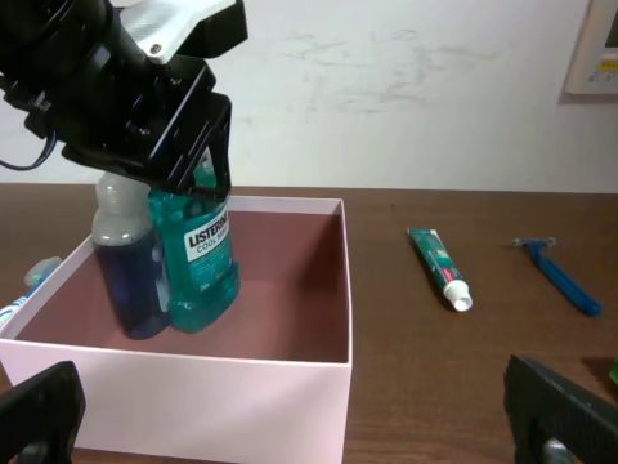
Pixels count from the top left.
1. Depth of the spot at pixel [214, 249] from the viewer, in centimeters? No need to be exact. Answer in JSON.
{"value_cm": 33}
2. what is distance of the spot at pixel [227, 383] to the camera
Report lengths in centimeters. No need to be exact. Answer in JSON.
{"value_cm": 21}
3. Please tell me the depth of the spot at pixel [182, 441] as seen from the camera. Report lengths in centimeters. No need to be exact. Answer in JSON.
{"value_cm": 24}
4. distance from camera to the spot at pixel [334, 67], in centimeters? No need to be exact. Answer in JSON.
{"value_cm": 55}
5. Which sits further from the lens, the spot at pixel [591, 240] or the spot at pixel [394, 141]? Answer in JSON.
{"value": "spot at pixel [394, 141]"}
